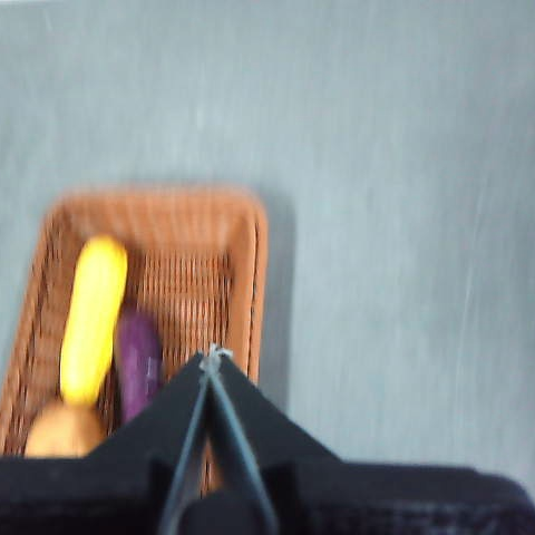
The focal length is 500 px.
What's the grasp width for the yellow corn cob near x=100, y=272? Approximately 3.9 cm.
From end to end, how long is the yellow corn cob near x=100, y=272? Approximately 13.8 cm.
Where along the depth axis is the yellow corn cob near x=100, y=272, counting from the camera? Approximately 41.7 cm.
